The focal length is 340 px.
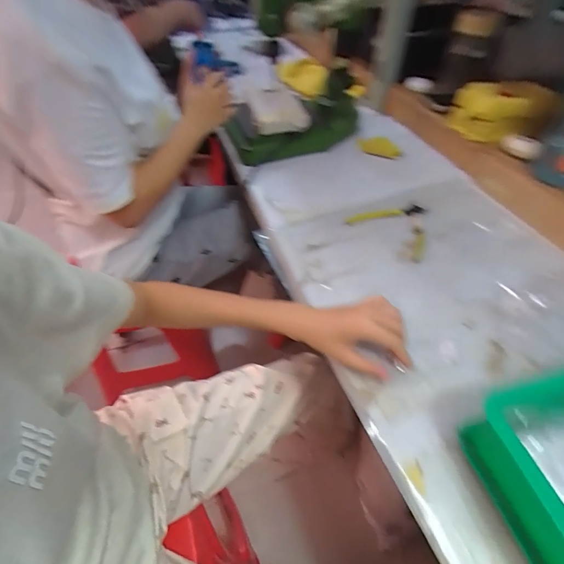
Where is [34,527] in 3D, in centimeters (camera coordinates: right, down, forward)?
(-18.0, 17.9, 24.6)

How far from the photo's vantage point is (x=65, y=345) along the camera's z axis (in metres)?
0.337

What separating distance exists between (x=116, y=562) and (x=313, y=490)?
72.3 centimetres

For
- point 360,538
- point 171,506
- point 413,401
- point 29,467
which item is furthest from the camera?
point 360,538

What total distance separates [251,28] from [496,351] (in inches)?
57.42

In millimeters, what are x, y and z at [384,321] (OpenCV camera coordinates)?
(116, 45, 380)

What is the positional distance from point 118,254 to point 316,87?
2.220ft

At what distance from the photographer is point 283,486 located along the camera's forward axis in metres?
0.969

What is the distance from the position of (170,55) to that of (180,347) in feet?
3.133

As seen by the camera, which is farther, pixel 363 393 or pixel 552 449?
pixel 363 393

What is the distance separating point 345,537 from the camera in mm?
901

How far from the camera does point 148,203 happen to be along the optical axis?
595mm

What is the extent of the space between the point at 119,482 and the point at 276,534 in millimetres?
706

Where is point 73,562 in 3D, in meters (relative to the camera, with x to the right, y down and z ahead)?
(-0.201, 0.270, 0.324)

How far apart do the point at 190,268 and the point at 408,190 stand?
471 millimetres

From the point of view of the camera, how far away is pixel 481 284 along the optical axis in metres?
0.471

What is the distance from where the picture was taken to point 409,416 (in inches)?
14.26

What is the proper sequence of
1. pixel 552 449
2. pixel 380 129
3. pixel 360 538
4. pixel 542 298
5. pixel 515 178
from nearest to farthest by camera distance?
pixel 552 449 → pixel 542 298 → pixel 515 178 → pixel 380 129 → pixel 360 538

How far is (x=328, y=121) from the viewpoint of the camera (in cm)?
75.2

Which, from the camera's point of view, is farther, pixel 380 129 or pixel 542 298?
pixel 380 129

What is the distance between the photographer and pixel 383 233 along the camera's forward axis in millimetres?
556

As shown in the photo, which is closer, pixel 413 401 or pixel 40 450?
pixel 40 450

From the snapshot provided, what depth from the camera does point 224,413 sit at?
0.564 m
